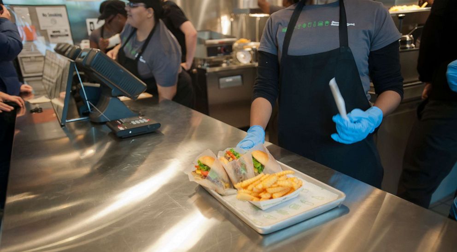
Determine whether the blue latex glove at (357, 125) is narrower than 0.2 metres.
yep
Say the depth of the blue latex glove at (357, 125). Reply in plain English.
Its depth is about 1.424 metres.
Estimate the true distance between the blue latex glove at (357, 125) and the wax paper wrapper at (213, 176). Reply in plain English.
Close to 0.536 metres.
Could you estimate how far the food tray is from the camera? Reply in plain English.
It's about 1.071 metres away.
